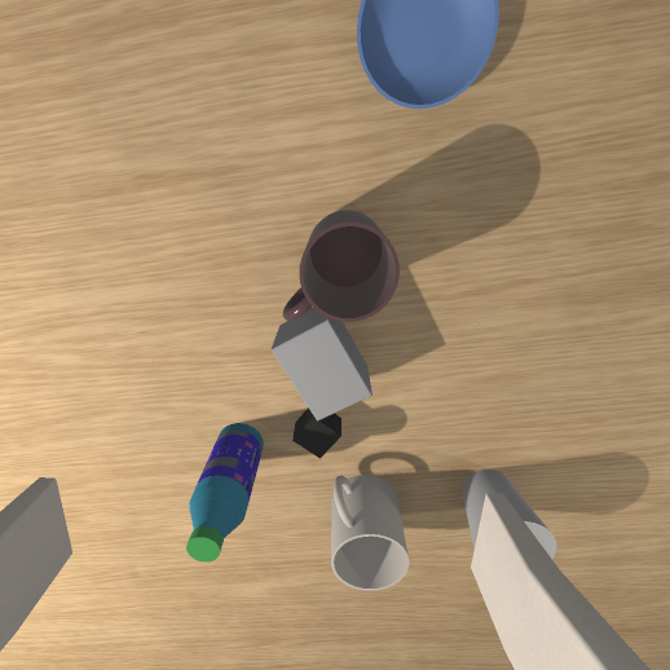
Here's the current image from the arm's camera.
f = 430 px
vertical aim offset for the bowl near x=424, y=47, gripper frame: Up by 19.0 cm
end effector tip to the bottle near x=224, y=489 distance: 32.9 cm
pre-approach gripper alignment for the mug near x=345, y=269: Right by 3.7 cm, then up by 0.6 cm
end effector proximity winner the mug near x=366, y=519 vs the block near x=322, y=362: The block
claw alignment to point x=102, y=120: Left by 19.0 cm, then up by 13.9 cm
